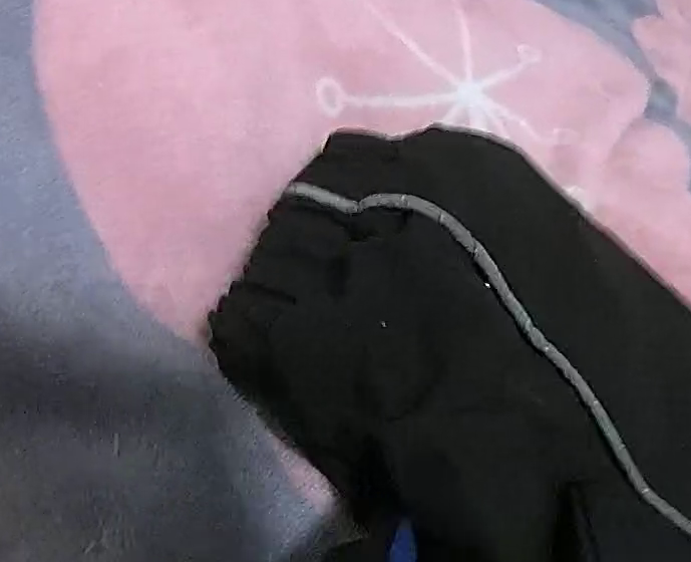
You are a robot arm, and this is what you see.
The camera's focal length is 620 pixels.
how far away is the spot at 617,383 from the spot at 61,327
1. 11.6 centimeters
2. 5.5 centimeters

1

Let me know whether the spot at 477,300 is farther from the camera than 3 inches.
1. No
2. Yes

2

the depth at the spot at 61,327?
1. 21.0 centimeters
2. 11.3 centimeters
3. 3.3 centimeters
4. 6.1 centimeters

2

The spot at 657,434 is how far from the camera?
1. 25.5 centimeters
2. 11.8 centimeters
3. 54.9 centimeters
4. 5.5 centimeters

2

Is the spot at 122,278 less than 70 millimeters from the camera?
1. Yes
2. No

2

